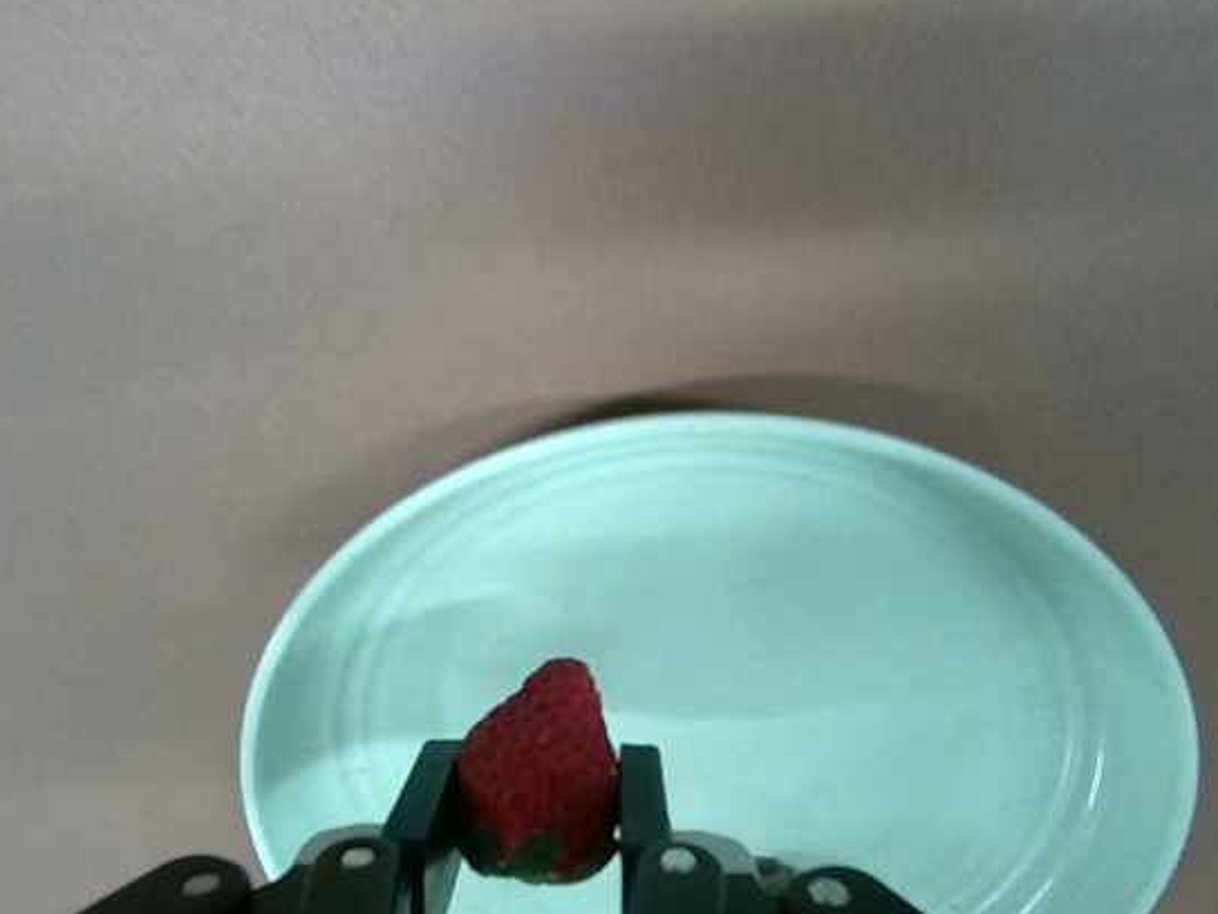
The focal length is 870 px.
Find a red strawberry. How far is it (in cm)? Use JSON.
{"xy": [538, 758], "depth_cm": 13.8}
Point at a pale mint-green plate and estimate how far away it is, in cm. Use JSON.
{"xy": [887, 673], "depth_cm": 19.2}
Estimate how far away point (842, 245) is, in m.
0.154
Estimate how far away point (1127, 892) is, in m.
0.189
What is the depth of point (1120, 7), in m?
0.135
